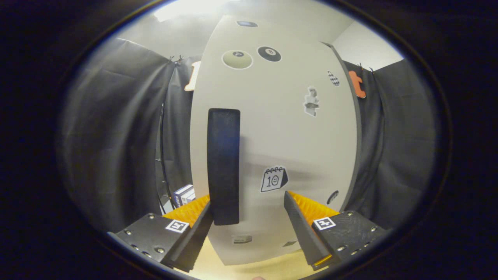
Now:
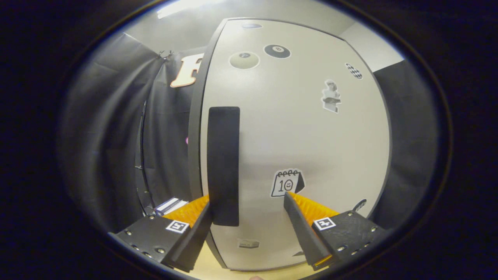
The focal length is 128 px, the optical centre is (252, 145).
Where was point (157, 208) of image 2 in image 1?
[174, 193]
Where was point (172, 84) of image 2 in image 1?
[186, 88]
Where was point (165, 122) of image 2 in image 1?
[182, 120]
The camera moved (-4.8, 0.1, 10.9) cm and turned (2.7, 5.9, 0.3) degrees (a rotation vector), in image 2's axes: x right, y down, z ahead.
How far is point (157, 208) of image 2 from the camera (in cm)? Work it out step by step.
Match in image 1: (174, 193)
Lens distortion: too large to triangulate
Depth ≈ 32.6 cm
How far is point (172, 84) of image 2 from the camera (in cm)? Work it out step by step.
Match in image 1: (186, 88)
Lens distortion: too large to triangulate
Depth ≈ 58.3 cm
